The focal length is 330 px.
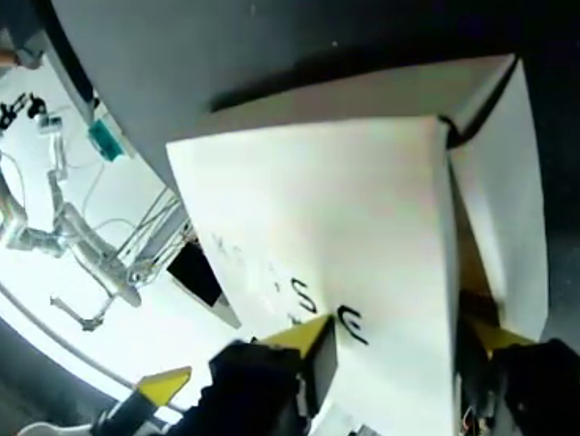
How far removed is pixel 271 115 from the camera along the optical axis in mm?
106

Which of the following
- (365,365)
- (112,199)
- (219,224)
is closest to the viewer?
(365,365)

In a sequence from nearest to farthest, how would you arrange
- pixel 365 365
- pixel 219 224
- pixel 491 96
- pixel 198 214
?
pixel 491 96
pixel 365 365
pixel 219 224
pixel 198 214

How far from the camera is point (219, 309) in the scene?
353.8cm

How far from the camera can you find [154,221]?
1894 millimetres

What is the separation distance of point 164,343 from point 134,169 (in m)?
1.74

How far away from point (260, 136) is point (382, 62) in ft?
0.14

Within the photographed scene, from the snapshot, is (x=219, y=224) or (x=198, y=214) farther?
(x=198, y=214)

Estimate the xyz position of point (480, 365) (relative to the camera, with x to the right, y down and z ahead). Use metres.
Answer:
(0.046, 0.040, 0.069)

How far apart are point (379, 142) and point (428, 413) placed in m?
0.11

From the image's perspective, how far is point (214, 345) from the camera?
3510 millimetres

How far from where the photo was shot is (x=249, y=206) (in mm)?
128

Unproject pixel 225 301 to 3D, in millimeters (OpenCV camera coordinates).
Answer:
(-744, 900, 3524)

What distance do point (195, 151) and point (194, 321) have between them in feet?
11.64

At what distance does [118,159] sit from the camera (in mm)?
2626

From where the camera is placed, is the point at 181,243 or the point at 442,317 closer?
the point at 442,317

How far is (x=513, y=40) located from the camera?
56 millimetres

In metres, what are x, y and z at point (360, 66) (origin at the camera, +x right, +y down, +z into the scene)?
(0.021, -0.050, 0.099)

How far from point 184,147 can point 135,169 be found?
2.96 meters

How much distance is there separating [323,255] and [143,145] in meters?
0.53

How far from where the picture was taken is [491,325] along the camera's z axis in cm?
7.8

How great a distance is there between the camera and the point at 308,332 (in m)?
0.10

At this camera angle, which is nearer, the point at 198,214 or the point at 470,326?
the point at 470,326
